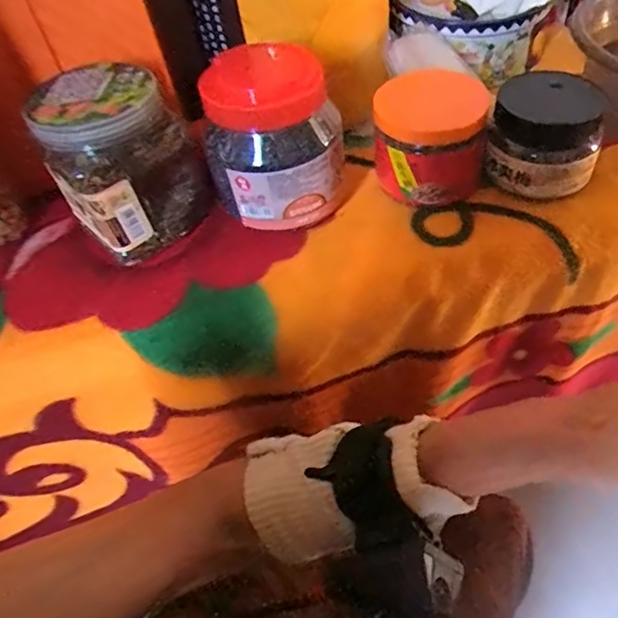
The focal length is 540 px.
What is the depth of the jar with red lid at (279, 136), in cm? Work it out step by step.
Edges: (271, 42), (271, 230)
Real size ≈ 16.0 cm
Apparent size = 230 - 42 = 188 px
Distance from the camera = focal length × real size / apparent size = 540 × 16.0 / 188 = 46.0 cm
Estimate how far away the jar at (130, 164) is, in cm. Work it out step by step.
Edges: (72, 69), (172, 243)
Real size ≈ 16.7 cm
Apparent size = √((172 - 72)² + (243 - 69)²) = 201 px
Distance from the camera = focal length × real size / apparent size = 540 × 16.7 / 201 = 44.9 cm
